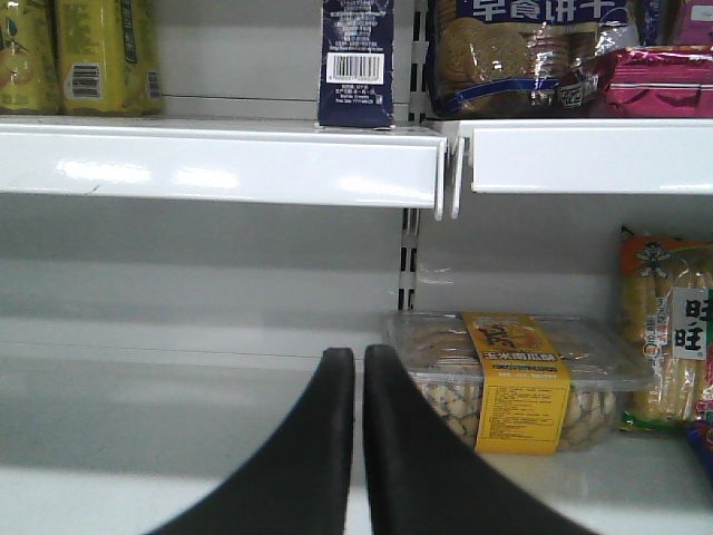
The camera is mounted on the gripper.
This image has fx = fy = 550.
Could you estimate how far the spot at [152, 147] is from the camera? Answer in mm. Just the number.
255
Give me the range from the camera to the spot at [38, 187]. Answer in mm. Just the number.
258
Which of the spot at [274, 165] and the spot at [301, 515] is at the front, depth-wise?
spot at [301, 515]
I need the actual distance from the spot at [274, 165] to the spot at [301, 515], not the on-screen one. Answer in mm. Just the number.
205
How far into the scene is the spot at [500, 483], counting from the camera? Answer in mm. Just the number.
69
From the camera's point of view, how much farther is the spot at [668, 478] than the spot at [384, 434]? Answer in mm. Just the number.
408
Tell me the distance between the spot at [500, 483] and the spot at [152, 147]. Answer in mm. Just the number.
230
